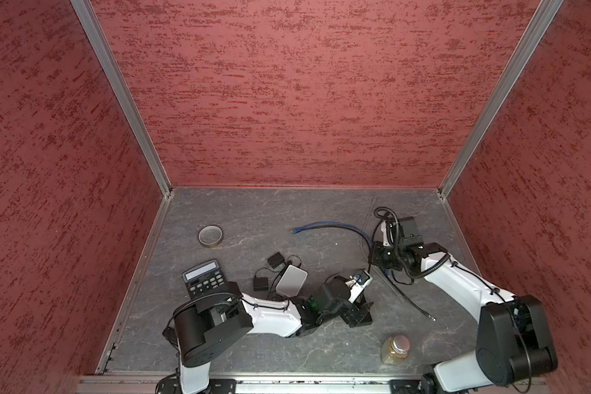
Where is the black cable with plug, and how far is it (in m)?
(429, 316), 0.884 m
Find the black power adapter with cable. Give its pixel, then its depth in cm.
(260, 284), 95.7 cm
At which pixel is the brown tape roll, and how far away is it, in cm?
(210, 236), 108.4 cm
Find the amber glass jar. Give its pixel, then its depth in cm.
(395, 348), 73.4 cm
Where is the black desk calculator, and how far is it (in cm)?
(207, 278), 94.4 cm
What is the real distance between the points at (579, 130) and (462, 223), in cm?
52.9
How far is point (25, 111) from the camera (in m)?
0.609
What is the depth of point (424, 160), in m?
1.168
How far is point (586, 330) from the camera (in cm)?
66.9
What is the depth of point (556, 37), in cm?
75.9
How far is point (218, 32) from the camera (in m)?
0.807
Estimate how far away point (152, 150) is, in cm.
110.6
